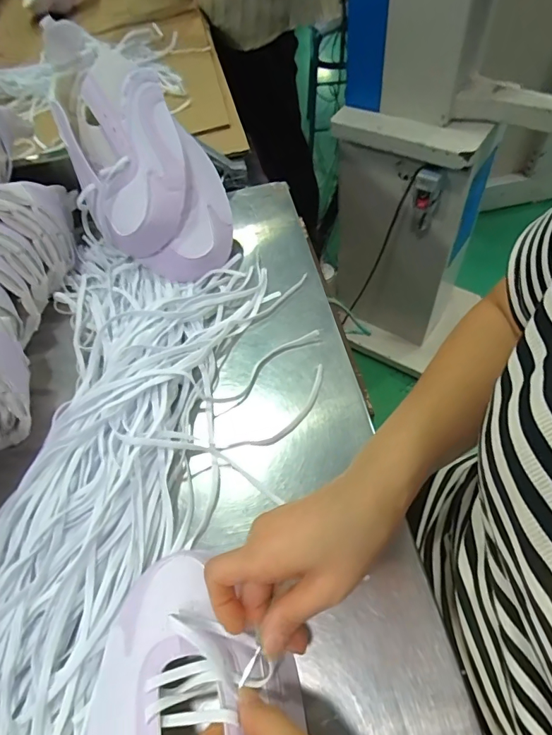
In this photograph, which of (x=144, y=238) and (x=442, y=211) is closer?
(x=144, y=238)

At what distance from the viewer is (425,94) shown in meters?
0.80

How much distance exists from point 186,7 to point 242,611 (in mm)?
1022

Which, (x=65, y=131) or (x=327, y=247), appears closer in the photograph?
(x=65, y=131)

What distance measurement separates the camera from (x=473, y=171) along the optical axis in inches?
32.81

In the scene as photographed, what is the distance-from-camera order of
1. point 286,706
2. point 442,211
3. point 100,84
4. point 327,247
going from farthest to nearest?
point 327,247 → point 442,211 → point 100,84 → point 286,706

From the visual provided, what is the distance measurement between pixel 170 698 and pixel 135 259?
415 millimetres

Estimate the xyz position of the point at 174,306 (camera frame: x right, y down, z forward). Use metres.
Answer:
(-0.107, -0.064, 0.473)

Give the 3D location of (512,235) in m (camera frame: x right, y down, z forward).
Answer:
(0.821, -0.460, 1.564)

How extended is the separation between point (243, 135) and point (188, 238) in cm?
26.8

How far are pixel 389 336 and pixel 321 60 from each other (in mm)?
1063

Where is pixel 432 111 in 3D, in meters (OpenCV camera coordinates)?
(0.285, -0.467, 0.820)

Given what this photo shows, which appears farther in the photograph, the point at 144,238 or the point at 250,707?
the point at 144,238

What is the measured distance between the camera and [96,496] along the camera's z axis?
1.214 feet

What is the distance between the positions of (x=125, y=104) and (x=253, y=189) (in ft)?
0.60

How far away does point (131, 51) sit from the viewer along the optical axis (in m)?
0.79

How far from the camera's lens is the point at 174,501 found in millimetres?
393

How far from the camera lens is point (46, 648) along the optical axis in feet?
1.07

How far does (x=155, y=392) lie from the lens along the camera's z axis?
1.327 feet

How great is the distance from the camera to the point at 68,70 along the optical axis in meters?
0.51

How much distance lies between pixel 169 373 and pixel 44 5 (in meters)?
1.19

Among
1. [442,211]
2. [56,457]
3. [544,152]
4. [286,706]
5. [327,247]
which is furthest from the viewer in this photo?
[544,152]

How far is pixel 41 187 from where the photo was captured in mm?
528
